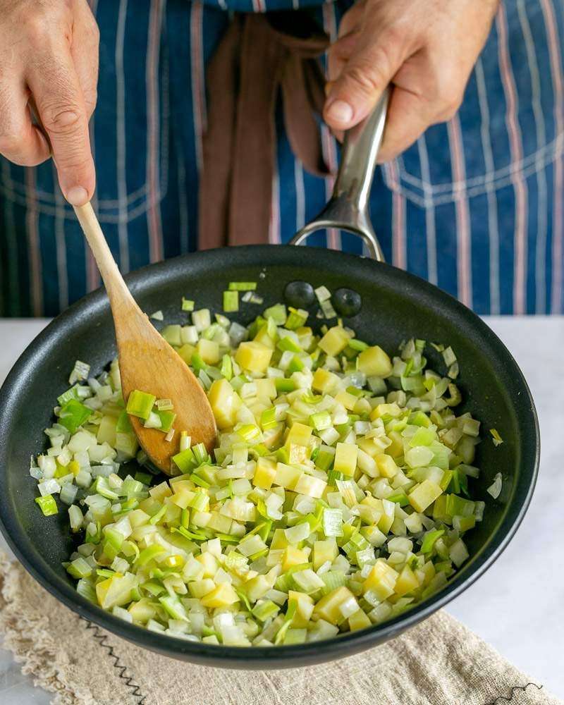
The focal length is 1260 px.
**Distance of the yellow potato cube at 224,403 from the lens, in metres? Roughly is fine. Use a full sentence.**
From where the picture was taken, the yellow potato cube at 224,403 is about 0.64 m away.

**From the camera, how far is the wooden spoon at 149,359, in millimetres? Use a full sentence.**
Looking through the camera, the wooden spoon at 149,359 is about 632 mm away.

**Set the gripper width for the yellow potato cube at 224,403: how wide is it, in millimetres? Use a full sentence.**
The yellow potato cube at 224,403 is roughly 15 mm across.

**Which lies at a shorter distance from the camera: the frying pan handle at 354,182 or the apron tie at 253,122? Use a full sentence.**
Weighing the frying pan handle at 354,182 against the apron tie at 253,122 for camera distance, the nearer is the frying pan handle.

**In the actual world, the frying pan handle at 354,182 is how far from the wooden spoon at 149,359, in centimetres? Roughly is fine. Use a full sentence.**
A straight line from the frying pan handle at 354,182 to the wooden spoon at 149,359 would be 15 cm long.

